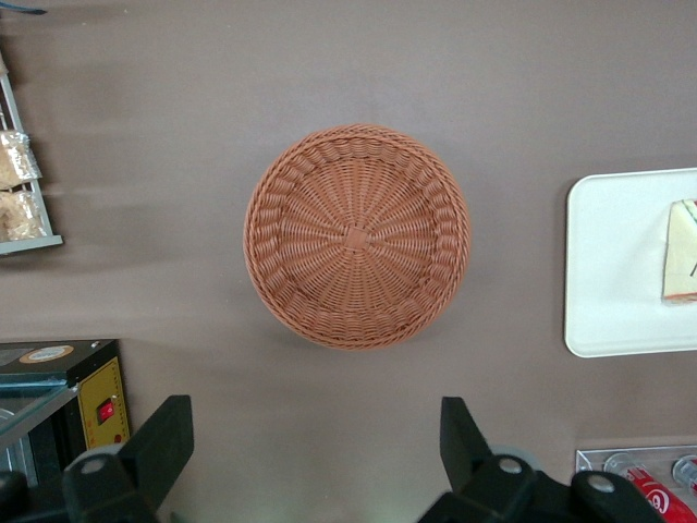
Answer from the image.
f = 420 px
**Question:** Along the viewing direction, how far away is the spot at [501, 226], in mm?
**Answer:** 597 mm

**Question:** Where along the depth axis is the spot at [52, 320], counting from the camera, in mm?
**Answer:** 622 mm

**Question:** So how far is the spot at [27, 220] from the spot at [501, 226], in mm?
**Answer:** 643 mm

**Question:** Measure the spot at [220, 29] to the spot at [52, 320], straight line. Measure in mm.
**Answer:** 481 mm

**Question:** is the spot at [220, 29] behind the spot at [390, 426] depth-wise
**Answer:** No

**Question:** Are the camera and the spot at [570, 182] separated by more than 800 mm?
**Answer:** No

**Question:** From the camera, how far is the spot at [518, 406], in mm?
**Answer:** 646 mm

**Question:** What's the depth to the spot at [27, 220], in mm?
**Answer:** 556 mm

